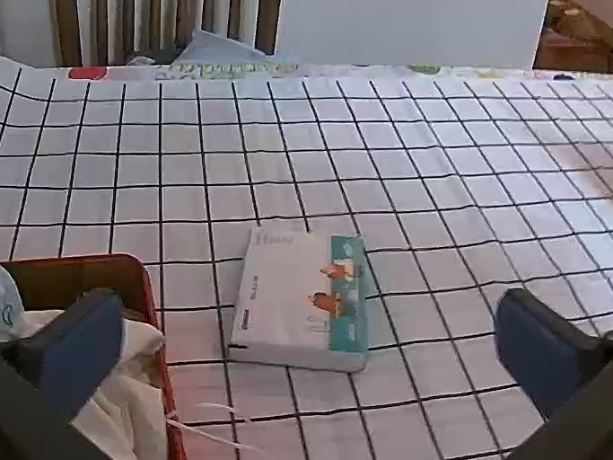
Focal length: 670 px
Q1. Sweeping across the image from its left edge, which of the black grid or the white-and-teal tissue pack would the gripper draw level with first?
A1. the white-and-teal tissue pack

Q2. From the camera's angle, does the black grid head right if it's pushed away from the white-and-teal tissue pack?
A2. yes

